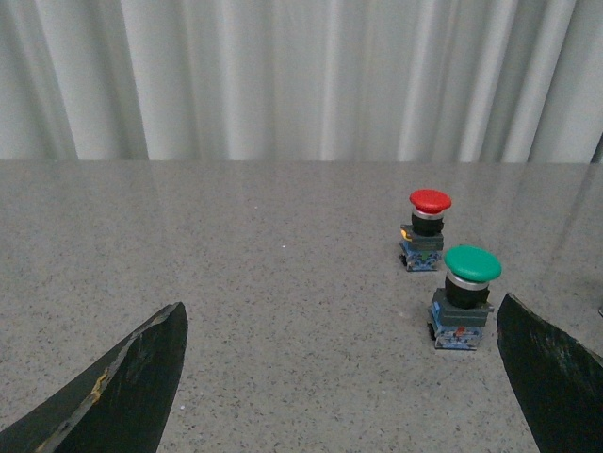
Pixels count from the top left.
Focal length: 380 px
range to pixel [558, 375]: 78 millimetres
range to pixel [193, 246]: 412 millimetres
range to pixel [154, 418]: 83 millimetres
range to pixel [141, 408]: 77 millimetres
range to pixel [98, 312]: 319 millimetres
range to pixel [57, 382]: 257 millimetres
